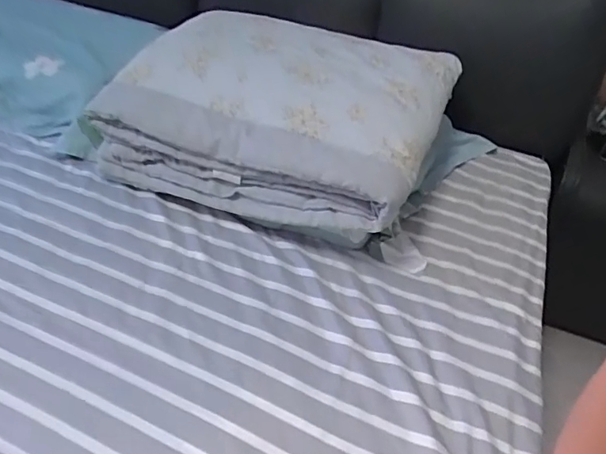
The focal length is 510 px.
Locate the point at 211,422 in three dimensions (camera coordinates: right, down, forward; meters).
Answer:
(-0.107, 0.230, 0.602)

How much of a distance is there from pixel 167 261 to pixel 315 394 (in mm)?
320

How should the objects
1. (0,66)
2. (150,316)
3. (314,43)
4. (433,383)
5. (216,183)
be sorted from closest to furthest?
(433,383)
(150,316)
(216,183)
(314,43)
(0,66)

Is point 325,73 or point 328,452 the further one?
point 325,73

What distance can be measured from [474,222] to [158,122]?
1.830 ft

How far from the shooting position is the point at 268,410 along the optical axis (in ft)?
2.026

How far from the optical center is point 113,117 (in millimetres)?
828

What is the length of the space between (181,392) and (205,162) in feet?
1.162

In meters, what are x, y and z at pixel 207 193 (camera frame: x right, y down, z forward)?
(-0.156, -0.055, 0.841)

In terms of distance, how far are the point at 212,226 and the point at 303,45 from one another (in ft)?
1.200

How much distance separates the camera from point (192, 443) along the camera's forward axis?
581 millimetres

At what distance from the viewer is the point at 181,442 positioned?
0.582 m

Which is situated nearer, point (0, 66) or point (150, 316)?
point (150, 316)

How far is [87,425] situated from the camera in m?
0.598

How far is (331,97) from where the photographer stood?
78.5cm

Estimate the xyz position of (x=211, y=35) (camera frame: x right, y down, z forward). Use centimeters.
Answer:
(-16.8, -35.0, 93.7)

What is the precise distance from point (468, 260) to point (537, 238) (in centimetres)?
15.7

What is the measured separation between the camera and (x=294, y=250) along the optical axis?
0.823m

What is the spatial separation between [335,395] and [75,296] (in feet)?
1.313

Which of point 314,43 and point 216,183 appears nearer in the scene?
point 216,183

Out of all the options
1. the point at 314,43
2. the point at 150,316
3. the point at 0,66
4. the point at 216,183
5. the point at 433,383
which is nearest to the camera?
the point at 433,383

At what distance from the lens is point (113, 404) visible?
622 mm

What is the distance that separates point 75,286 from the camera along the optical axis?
2.476ft
